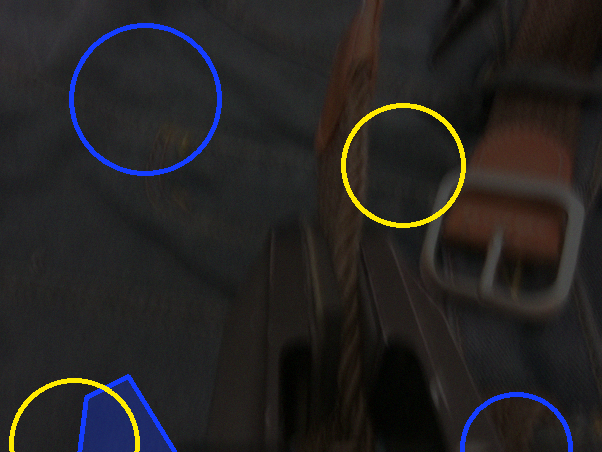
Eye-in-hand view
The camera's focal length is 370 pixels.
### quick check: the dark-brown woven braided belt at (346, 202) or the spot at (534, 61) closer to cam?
The dark-brown woven braided belt at (346, 202)

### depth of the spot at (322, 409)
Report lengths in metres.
About 0.063 m

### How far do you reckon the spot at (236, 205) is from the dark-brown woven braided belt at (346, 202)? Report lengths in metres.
About 0.095 m

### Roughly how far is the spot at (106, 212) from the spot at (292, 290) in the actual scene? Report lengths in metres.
About 0.138 m

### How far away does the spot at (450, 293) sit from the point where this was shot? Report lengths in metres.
About 0.118 m

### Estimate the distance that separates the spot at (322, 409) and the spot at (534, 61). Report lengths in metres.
About 0.161 m

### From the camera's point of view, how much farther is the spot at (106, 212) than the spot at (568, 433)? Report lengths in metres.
About 0.078 m

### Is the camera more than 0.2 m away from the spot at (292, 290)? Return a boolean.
False

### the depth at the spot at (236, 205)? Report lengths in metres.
About 0.160 m

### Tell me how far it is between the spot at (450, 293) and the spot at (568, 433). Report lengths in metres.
About 0.045 m

